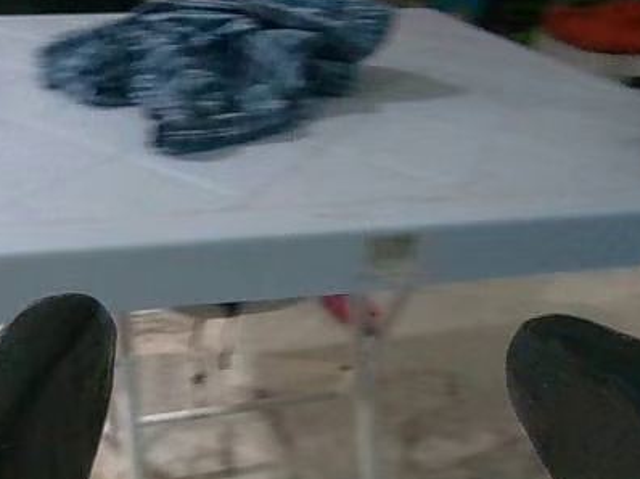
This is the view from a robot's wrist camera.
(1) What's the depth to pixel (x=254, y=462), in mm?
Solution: 1134 mm
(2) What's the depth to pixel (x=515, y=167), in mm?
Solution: 473 mm
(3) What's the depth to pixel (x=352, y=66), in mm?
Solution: 605 mm
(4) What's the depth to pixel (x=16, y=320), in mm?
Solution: 85 mm
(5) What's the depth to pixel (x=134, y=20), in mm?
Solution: 579 mm
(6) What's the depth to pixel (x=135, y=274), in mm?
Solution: 337 mm
